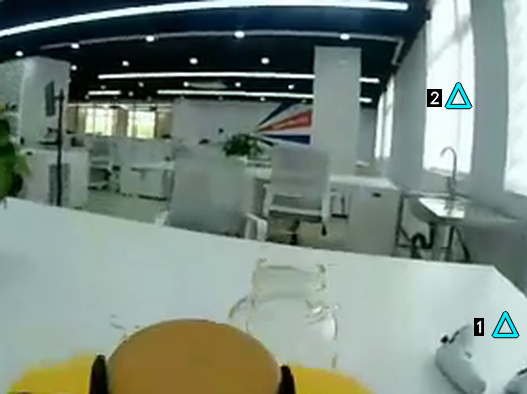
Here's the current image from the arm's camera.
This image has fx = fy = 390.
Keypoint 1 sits 0.59 m from the camera.
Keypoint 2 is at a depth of 2.78 m.
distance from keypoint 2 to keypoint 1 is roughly 2.65 m
